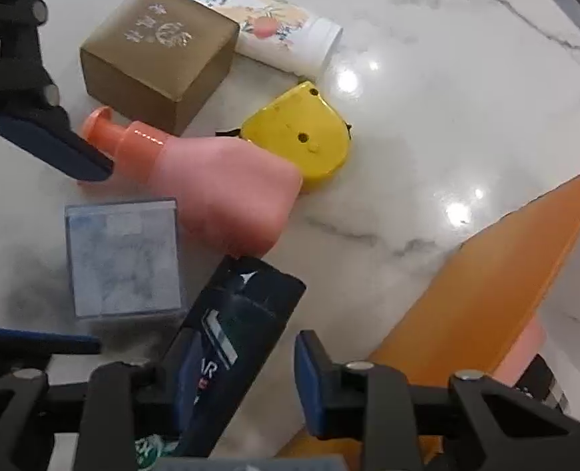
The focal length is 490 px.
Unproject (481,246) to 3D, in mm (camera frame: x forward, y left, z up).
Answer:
(238, -96, -6)

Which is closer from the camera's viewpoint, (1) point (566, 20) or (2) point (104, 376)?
(2) point (104, 376)

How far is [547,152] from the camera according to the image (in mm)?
320

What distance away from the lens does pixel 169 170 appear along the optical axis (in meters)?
0.208

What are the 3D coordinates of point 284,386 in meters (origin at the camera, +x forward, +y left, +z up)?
(0.232, 0.002, -0.072)

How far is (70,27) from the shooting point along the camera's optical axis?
25.8cm

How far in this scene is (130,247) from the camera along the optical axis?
0.187 meters

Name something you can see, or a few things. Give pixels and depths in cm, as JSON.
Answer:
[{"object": "dark shampoo bottle", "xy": [222, 362], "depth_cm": 19.5}]

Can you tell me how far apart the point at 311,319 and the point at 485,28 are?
26.3cm

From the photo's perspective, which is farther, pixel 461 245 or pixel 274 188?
pixel 461 245

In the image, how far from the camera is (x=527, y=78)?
13.28 inches

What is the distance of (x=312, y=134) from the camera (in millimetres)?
251

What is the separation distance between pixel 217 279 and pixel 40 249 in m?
0.090

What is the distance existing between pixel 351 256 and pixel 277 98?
3.59 inches

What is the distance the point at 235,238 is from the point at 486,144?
0.188 metres

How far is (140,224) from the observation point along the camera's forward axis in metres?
0.190

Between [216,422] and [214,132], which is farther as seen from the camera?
[214,132]

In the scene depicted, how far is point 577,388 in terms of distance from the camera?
10.56 inches
